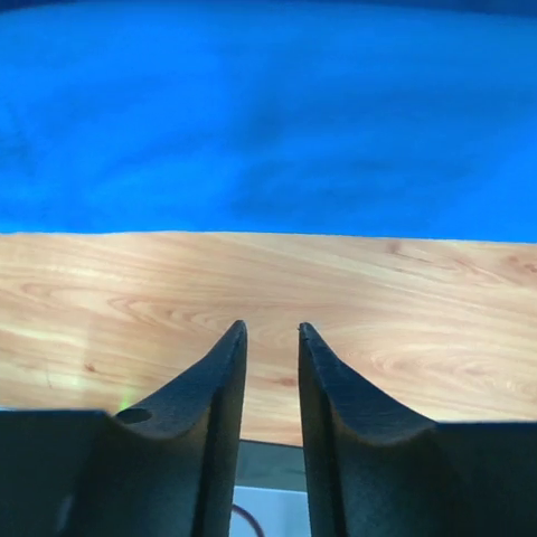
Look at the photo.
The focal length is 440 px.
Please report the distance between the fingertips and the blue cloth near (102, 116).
9.2 centimetres
